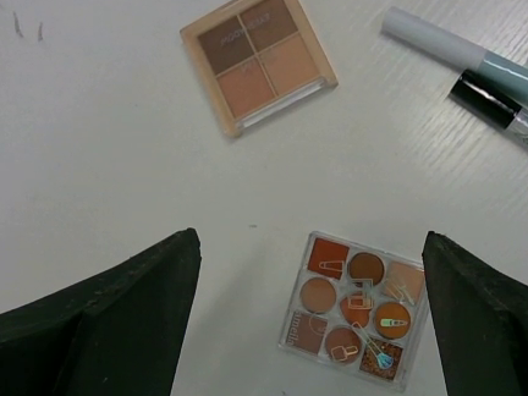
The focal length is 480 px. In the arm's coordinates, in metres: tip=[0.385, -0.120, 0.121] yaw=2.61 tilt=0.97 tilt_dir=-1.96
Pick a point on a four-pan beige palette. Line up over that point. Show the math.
Four-pan beige palette: at (256, 50)
Spot straight below the gripper: (362, 233)
Gap right in the picture ≈ -0.055 m
Gap up in the picture ≈ 0.100 m
Picture right, in the arm's axes = (cos(yaw), sin(yaw)) = (cos(2.61), sin(2.61)) = (-0.862, 0.507)
Picture up, in the arm's axes = (-sin(yaw), cos(yaw)) = (-0.507, -0.862)
Move = gap right × picture right + gap up × picture up = -0.055 × (-0.862, 0.507) + 0.100 × (-0.507, -0.862) = (-0.003, -0.114) m
Target = tip + move = (0.385, -0.120) + (-0.003, -0.114) = (0.382, -0.234) m
Length of the move = √((-0.003)² + (-0.114)²) = 0.114 m
Lined up before moving (within 0.02 m)? 0.114 ≥ 0.02, so no
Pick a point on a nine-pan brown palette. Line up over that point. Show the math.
Nine-pan brown palette: at (358, 303)
Spot straight below the gripper: (362, 233)
Gap right in the picture ≈ -0.002 m
Gap up in the picture ≈ -0.037 m
Picture right, in the arm's axes = (cos(yaw), sin(yaw)) = (cos(2.61), sin(2.61)) = (-0.862, 0.507)
Picture up, in the arm's axes = (-sin(yaw), cos(yaw)) = (-0.507, -0.862)
Move = gap right × picture right + gap up × picture up = -0.002 × (-0.862, 0.507) + (-0.037) × (-0.507, -0.862) = (0.020, 0.031) m
Target = tip + move = (0.385, -0.120) + (0.020, 0.031) = (0.405, -0.089) m
Length of the move = √(0.020² + 0.031²) = 0.037 m
Lined up before moving (within 0.02 m)? 0.037 ≥ 0.02, so no
